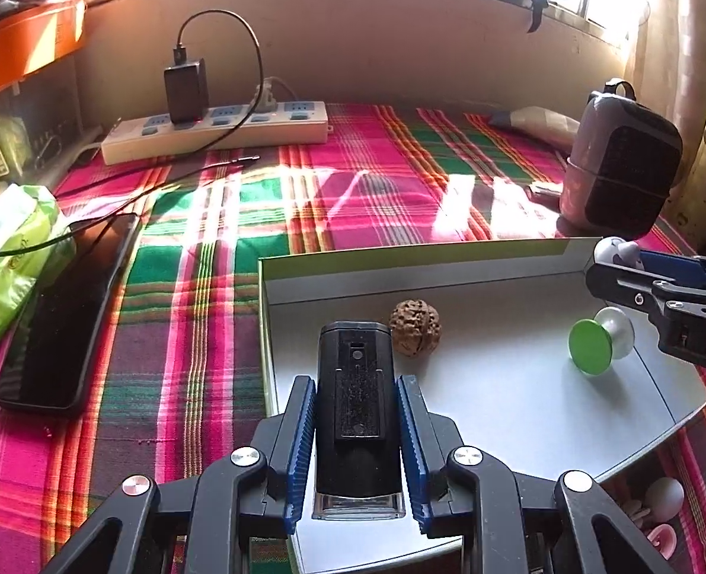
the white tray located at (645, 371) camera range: 18.4cm
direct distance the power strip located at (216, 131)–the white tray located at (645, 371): 42.3cm
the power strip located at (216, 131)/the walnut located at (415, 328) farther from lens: The power strip
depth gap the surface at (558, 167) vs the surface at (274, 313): 19.6cm
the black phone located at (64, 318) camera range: 17.2cm
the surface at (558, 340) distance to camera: 19.9cm
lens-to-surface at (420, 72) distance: 46.7cm
